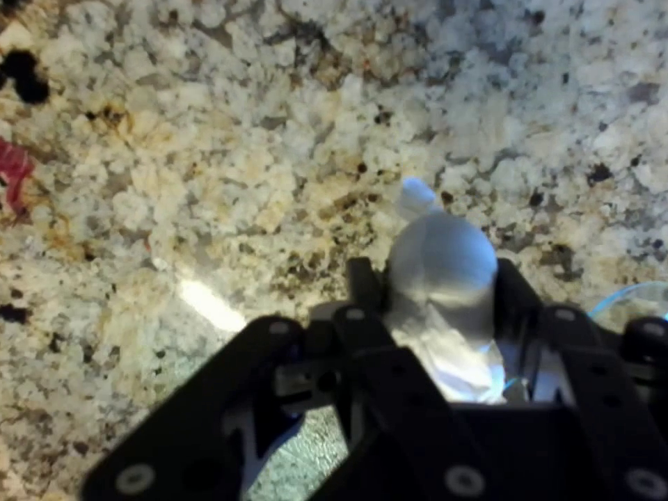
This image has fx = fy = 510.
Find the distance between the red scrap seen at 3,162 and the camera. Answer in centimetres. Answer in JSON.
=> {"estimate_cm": 23.2}
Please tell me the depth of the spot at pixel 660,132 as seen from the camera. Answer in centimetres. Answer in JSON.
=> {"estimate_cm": 21.7}
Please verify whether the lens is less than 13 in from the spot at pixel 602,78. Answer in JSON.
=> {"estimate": true}
